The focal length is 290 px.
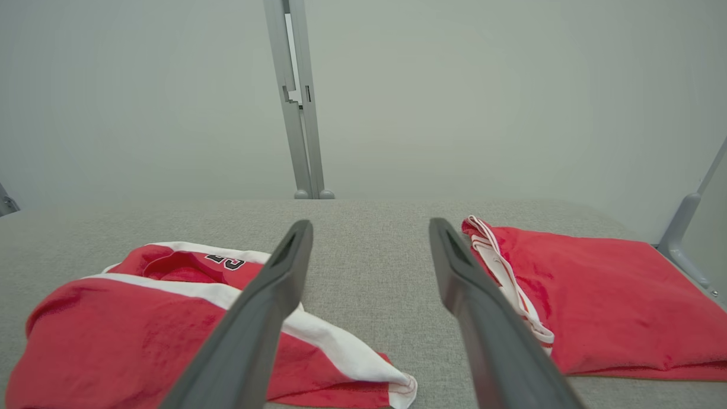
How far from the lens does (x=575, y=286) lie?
251mm

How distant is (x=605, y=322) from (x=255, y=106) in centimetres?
71.7

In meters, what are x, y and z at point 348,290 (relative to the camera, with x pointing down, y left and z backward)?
(0.084, 0.014, -0.282)

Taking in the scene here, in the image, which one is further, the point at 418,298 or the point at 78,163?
the point at 78,163

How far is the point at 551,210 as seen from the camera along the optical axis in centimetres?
43.0

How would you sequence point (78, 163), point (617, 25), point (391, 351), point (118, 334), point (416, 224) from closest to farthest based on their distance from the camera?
point (118, 334)
point (391, 351)
point (416, 224)
point (617, 25)
point (78, 163)

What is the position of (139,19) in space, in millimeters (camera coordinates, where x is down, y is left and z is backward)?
(-402, 486, -596)

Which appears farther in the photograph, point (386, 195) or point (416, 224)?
point (386, 195)

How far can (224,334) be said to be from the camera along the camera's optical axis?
63 millimetres

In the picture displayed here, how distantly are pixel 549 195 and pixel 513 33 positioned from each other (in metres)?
0.40

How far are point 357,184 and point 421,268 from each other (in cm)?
48.0

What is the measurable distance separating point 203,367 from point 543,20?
747 mm

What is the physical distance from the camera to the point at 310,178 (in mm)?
769

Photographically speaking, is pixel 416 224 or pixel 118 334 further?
pixel 416 224

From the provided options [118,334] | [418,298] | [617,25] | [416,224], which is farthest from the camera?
[617,25]

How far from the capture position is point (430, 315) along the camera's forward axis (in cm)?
25.6

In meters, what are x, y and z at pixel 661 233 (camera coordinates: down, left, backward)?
(0.079, -0.820, -0.777)

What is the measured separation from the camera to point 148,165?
772 mm

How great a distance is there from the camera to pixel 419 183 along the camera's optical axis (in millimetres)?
752

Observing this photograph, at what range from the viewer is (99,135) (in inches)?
29.02

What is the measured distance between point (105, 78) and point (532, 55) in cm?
97.3

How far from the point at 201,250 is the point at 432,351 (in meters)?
0.25

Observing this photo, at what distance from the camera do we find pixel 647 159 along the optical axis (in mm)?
679
